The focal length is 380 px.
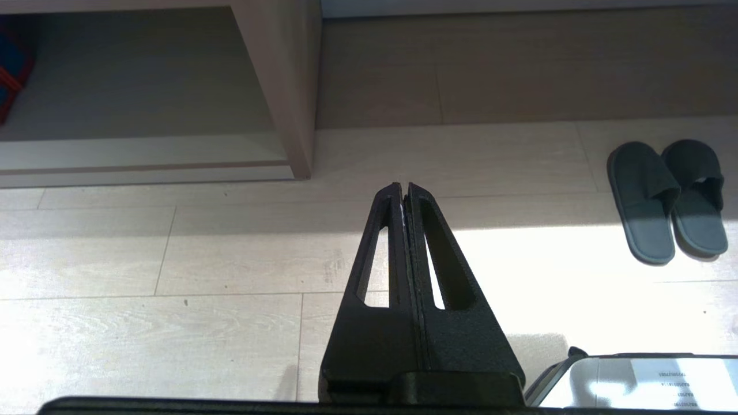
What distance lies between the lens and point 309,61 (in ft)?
2.645

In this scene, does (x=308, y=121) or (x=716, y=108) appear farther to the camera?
(x=716, y=108)

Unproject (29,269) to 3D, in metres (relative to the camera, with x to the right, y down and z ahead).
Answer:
(-0.691, 0.121, 0.744)

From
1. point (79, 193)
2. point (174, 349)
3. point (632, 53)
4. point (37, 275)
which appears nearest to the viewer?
point (174, 349)

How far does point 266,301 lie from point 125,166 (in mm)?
409

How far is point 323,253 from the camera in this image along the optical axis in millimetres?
748

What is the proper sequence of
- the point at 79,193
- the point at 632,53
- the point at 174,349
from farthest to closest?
the point at 632,53 > the point at 79,193 > the point at 174,349

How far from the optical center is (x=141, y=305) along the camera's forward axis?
0.708 metres

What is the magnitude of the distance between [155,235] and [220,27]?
0.539 metres

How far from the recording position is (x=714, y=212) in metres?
0.740

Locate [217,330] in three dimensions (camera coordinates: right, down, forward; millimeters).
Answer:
(-285, 222, 683)

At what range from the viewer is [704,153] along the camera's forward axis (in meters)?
0.778

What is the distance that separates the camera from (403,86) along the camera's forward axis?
93.4 centimetres

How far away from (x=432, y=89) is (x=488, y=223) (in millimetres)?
374

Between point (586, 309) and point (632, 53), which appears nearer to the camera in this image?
point (586, 309)

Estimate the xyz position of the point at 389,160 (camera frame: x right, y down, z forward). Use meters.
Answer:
(0.038, -0.111, 0.842)

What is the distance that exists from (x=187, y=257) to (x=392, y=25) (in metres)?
0.791

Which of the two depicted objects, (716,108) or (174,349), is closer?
(174,349)

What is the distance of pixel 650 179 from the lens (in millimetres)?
745

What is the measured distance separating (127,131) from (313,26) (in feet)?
1.558

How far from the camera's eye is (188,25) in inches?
37.05

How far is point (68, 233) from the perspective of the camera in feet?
2.556

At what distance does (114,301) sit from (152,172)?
0.266m
